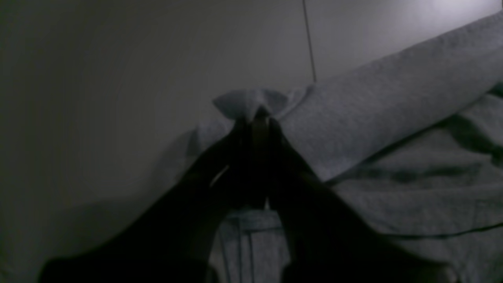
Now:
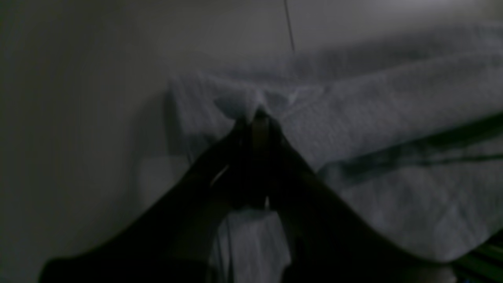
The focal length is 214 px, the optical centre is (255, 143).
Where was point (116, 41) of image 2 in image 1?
[160, 107]
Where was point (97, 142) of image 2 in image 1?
[133, 204]
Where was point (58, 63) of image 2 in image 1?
[104, 125]
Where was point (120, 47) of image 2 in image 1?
[164, 112]
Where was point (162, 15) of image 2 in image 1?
[204, 84]
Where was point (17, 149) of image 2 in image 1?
[53, 208]
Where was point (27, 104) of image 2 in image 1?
[69, 163]
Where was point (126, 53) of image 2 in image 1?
[168, 118]
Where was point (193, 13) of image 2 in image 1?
[233, 84]
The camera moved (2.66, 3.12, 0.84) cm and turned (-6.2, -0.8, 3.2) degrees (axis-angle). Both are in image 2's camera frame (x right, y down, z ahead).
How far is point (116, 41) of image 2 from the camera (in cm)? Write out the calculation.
In image 1: (160, 107)
Lens distortion: small
With the camera's turn undone = (160, 107) rotated by (6.2, 0.8, -3.2) degrees = (159, 88)
Shift in y = 88 − 41 = 47 px
Pixels from centre = 88 − 143 = -55 px
Depth = (focal length × move down − pixels from centre × move ahead) ÷ shift = (214 × 3.12 − (-55) × 0.84) ÷ 47 = (667.68 − (-46.2)) ÷ 47 = 713.88 ÷ 47 = 15.2 cm
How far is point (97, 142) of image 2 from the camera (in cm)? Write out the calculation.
In image 1: (133, 204)
Lens distortion: small
With the camera's turn undone = (133, 204) rotated by (6.2, 0.8, -3.2) degrees = (143, 186)
Shift in x = 143 − 97 = 46 px
Pixels from centre = 143 − 255 = -112 px
Depth = (focal length × move right − pixels from centre × move ahead) ÷ shift = (214 × 2.66 − (-112) × 0.84) ÷ 46 = (569.24 − (-94.08)) ÷ 46 = 663.32 ÷ 46 = 14.4 cm
